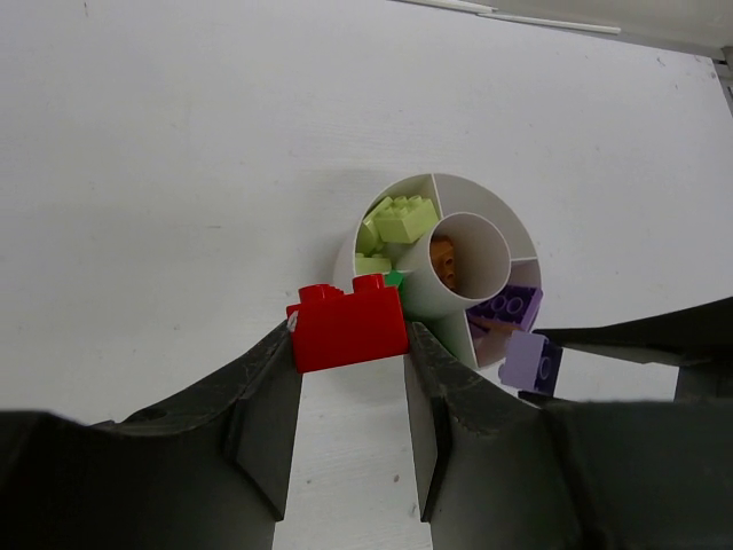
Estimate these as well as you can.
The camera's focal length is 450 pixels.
Q: Roughly how long would you say the red lego at pixel [339, 329] is, in cm? Use a full sentence.
A: End to end, the red lego at pixel [339, 329] spans about 3.2 cm.
Q: Compared to 7 cm, is the purple brick at pixel [530, 369] wider? Reply YES or NO.
A: NO
Q: The red lego at pixel [339, 329] and the purple brick at pixel [530, 369]: which is further from the camera? Use a full sentence.
A: In terms of distance to the camera, between the red lego at pixel [339, 329] and the purple brick at pixel [530, 369] the larger belongs to the purple brick.
